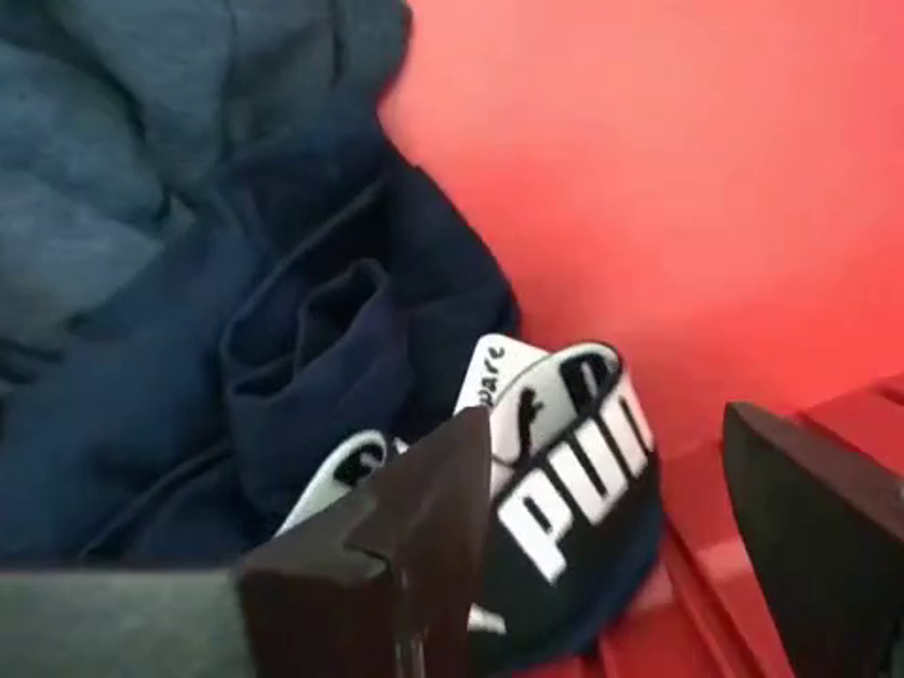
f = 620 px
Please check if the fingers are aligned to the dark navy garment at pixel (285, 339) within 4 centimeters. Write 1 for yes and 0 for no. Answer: 0
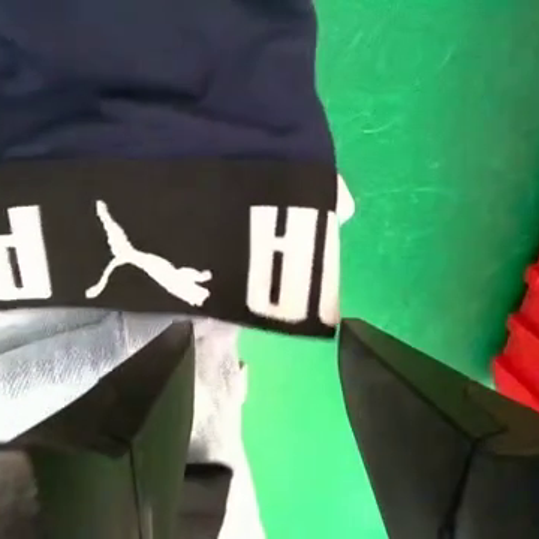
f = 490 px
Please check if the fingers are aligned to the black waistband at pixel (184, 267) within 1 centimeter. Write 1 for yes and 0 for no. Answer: 0
